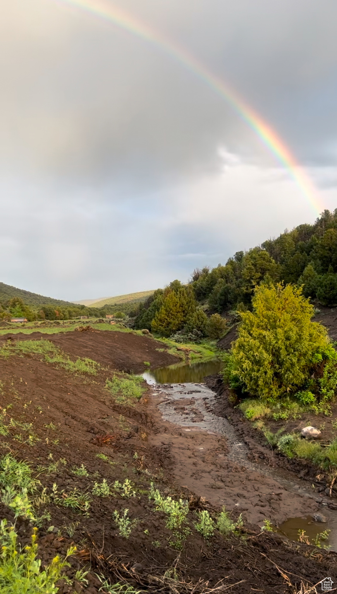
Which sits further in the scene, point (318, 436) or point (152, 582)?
point (318, 436)

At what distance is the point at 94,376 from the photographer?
21.8 meters

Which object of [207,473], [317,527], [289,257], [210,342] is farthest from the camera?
[289,257]

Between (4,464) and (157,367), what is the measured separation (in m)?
32.6

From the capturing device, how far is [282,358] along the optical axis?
1508cm

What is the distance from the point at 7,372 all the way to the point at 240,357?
1010 cm

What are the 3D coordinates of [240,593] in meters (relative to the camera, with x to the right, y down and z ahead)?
(0.90, 3.69, 4.23)

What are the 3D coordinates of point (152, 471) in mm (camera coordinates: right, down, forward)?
(-431, 4815, 9344)

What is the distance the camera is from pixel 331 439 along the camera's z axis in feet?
36.1

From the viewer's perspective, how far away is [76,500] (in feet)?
18.6

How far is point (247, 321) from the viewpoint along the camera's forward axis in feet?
55.7

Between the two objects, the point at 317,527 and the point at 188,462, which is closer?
the point at 317,527

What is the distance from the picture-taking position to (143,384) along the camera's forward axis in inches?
1041

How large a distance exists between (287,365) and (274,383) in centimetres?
109

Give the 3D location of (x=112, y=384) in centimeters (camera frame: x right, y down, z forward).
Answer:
(-360, 566, 2203)

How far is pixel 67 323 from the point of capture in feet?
176

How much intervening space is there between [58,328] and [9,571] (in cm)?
4318

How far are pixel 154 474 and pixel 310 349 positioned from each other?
30.6 feet

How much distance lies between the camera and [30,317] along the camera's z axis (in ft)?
240

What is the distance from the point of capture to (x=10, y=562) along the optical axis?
122 inches

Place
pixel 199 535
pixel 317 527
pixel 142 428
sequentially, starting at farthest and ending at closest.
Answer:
pixel 142 428, pixel 317 527, pixel 199 535

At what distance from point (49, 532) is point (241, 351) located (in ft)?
41.8

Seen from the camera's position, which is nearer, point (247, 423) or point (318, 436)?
point (318, 436)
